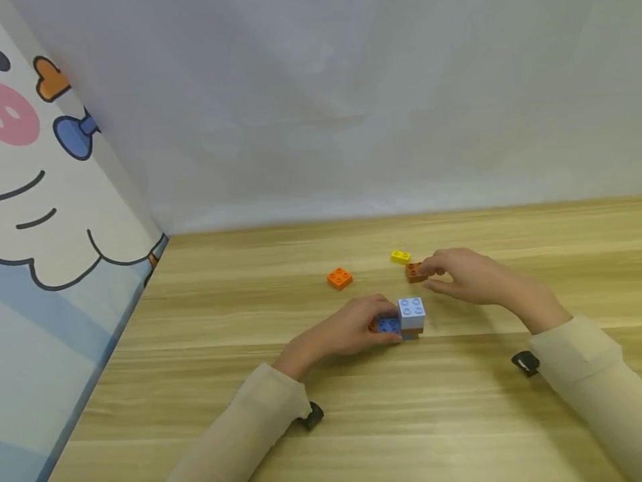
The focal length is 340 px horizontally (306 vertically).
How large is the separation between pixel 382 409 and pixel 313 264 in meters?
0.292

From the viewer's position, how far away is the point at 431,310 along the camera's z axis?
0.546 meters

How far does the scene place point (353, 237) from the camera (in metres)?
0.658

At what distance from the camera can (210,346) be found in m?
0.536

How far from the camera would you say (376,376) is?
472 millimetres

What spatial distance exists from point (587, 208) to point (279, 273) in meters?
0.558

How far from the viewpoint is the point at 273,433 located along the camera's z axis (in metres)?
0.372

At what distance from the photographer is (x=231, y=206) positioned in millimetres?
689

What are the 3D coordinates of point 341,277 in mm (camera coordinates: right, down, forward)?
(34, 69, 585)

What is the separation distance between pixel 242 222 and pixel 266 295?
199 mm

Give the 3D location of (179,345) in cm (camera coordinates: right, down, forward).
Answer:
(-22.6, 18.6, 54.8)

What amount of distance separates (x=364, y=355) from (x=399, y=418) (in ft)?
0.349

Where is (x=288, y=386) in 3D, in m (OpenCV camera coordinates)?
(-0.037, 0.182, 0.385)

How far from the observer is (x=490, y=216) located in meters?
0.617

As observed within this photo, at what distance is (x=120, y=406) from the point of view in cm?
48.7

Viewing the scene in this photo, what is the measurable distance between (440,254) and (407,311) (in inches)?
3.96

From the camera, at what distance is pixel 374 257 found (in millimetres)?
622
